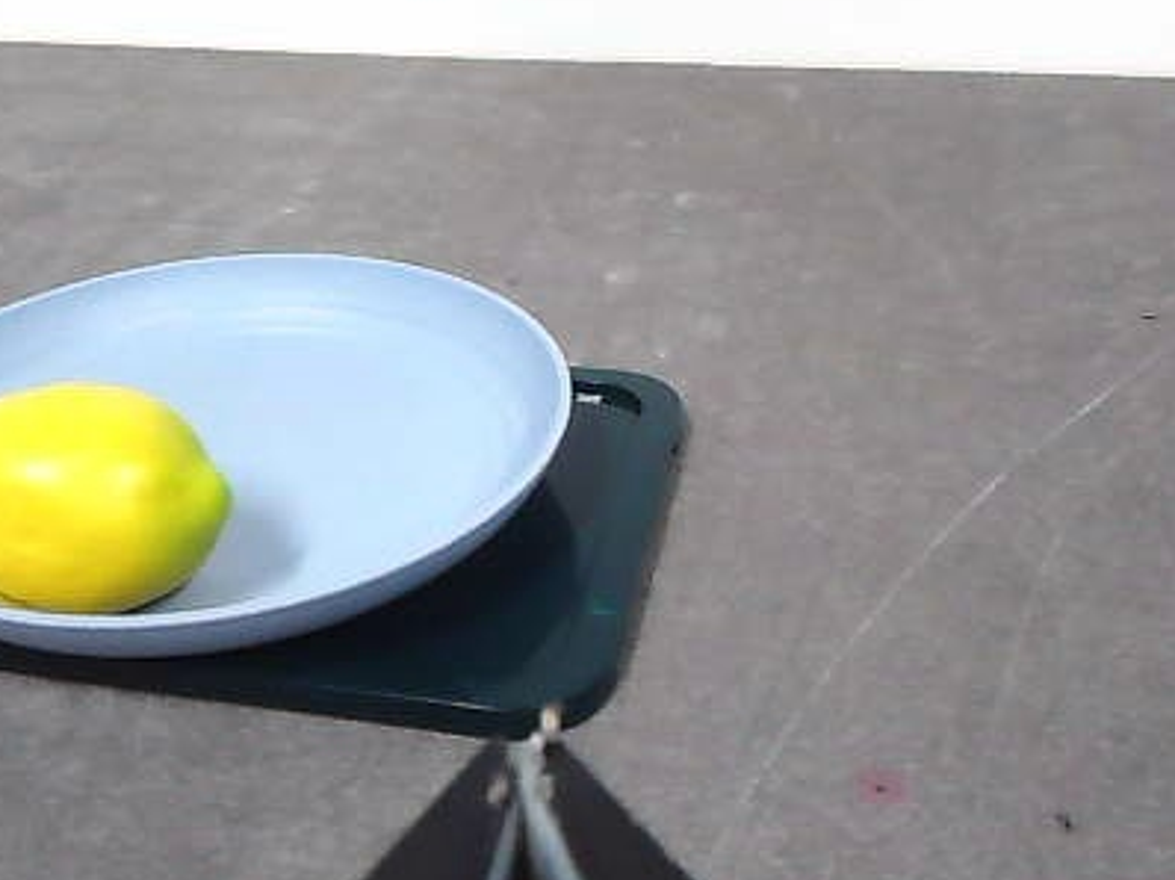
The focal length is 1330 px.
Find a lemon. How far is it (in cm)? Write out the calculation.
Pixel: (69, 497)
Edges: (56, 610), (70, 383)
Size in the image = √((70 - 56)² + (610 - 383)²) = 227 px
True size ≈ 5.4 cm
Depth = focal length × true size / size in the image = 1330 × 5.4 / 227 = 31.6 cm
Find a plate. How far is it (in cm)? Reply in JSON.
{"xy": [376, 403], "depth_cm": 40.5}
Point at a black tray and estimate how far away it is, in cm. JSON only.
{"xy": [529, 624], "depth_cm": 32.6}
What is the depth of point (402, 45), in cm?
76.2
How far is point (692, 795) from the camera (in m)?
0.287
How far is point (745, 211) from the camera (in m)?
0.557
